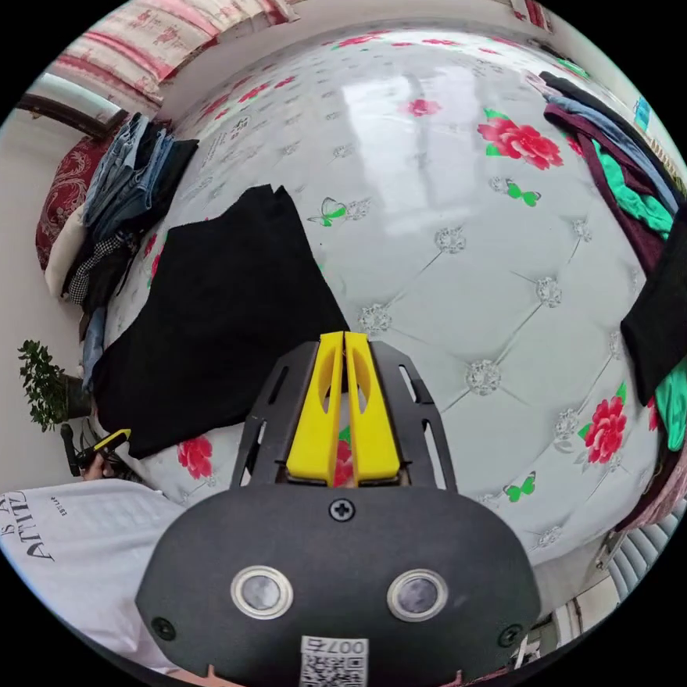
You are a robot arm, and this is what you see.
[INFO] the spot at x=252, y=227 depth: 37 cm
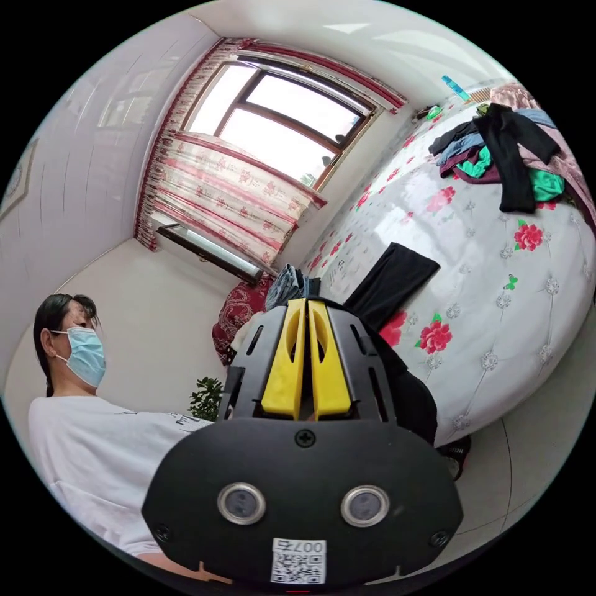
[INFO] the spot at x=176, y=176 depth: 197 cm
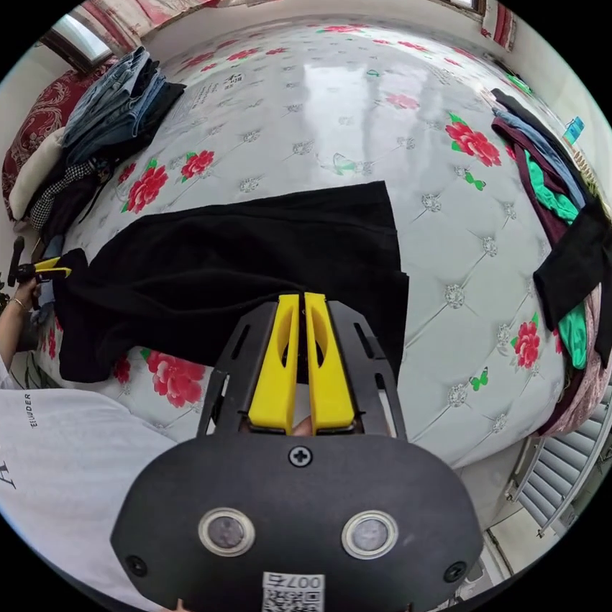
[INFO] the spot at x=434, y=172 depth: 33 cm
